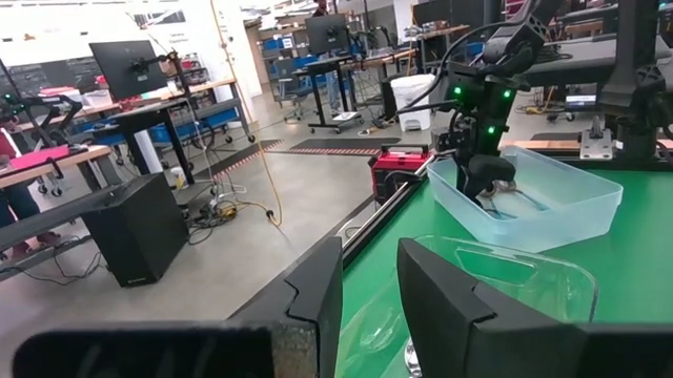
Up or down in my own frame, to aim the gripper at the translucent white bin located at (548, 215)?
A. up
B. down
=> B
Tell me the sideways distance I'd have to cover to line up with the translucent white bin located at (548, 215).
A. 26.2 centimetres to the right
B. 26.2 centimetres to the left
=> A
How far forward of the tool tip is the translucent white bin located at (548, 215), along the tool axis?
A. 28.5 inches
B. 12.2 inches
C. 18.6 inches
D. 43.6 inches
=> B
